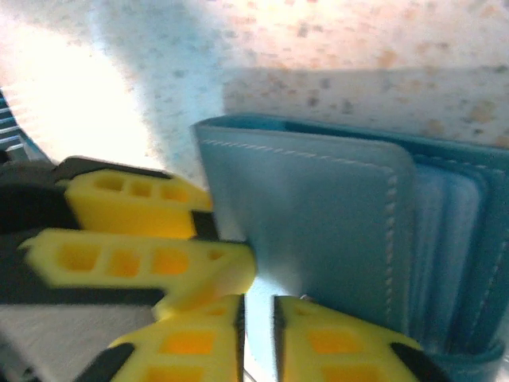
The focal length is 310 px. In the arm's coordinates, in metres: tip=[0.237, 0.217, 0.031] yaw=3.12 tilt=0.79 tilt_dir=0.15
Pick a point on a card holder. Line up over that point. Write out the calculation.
Card holder: at (297, 192)
Where the gripper would land: (282, 290)
Gap right in the picture ≈ 0.004 m
Gap up in the picture ≈ 0.039 m
Picture right, in the arm's axes = (cos(yaw), sin(yaw)) = (cos(3.12), sin(3.12)) = (-1.000, 0.022)
Picture up, in the arm's axes = (-sin(yaw), cos(yaw)) = (-0.022, -1.000)
Move = gap right × picture right + gap up × picture up = 0.004 × (-1.000, 0.022) + 0.039 × (-0.022, -1.000) = (-0.005, -0.039) m
Target = tip + move = (0.237, 0.217) + (-0.005, -0.039) = (0.232, 0.178) m
Length of the move = √((-0.005)² + (-0.039)²) = 0.039 m
Already lined up (within 0.02 m)? 0.039 ≥ 0.02, so no
